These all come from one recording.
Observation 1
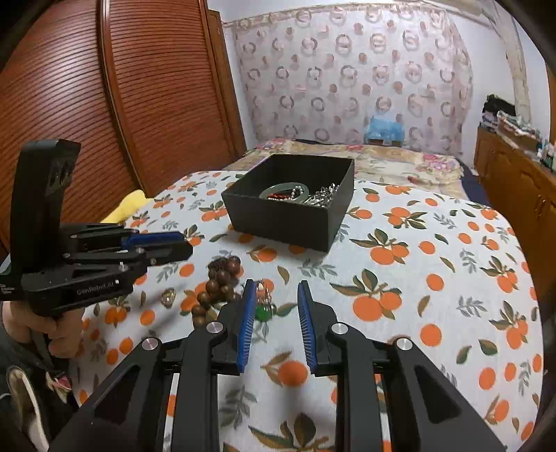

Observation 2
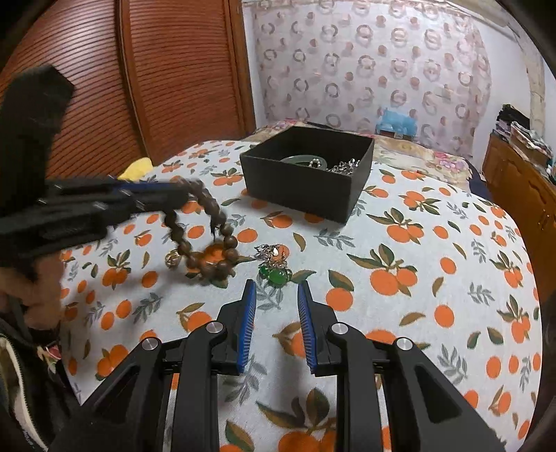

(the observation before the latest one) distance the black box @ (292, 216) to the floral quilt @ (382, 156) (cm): 118.1
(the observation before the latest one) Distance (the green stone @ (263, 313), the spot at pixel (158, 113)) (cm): 106.0
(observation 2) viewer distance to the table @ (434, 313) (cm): 12.9
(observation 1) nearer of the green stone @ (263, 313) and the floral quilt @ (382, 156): green stone
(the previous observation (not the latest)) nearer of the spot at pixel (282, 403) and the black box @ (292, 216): spot at pixel (282, 403)
